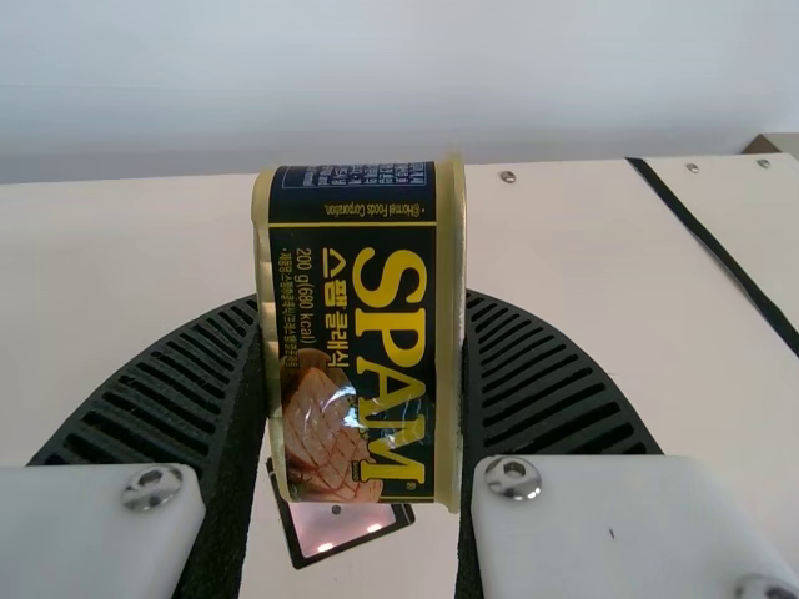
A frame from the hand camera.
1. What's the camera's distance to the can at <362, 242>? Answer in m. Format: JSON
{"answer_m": 0.106}
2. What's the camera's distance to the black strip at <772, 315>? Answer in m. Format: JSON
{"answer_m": 0.404}
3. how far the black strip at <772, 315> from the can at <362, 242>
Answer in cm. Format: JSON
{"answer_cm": 43.9}
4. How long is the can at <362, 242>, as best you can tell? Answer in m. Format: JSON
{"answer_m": 0.081}
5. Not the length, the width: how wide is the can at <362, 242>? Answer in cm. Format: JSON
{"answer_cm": 4.6}
